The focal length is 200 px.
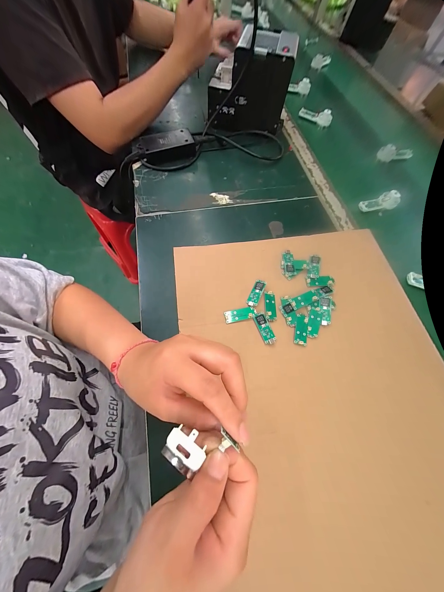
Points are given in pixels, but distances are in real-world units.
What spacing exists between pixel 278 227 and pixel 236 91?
324mm

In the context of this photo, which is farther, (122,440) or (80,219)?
(80,219)

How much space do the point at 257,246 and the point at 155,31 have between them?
2.585 ft

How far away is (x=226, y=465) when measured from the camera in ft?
0.416

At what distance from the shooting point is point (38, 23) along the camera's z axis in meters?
0.330

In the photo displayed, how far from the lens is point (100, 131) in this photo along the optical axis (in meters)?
0.435

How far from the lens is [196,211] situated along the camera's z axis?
40.3 centimetres

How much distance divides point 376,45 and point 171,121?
1.007 metres

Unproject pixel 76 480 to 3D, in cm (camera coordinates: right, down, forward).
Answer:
(-13.7, 17.3, 18.4)

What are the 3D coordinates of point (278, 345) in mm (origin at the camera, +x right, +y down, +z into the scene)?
(87, 76, 301)

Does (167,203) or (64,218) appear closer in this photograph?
(167,203)

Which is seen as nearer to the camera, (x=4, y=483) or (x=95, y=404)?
(x=4, y=483)

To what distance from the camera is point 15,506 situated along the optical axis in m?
0.143

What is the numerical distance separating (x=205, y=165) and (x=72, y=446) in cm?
54.0

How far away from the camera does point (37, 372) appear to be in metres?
0.179

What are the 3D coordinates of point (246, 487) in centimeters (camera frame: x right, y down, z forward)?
(1.6, 12.5, 12.8)

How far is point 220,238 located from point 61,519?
390 millimetres

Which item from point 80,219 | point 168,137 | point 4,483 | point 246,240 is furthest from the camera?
point 80,219

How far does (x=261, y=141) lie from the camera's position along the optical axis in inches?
19.74

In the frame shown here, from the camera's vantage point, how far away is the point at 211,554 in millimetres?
111

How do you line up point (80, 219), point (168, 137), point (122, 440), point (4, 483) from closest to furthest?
point (4, 483)
point (122, 440)
point (168, 137)
point (80, 219)

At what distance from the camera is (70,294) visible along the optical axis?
0.877ft

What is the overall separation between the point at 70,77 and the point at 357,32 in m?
1.109
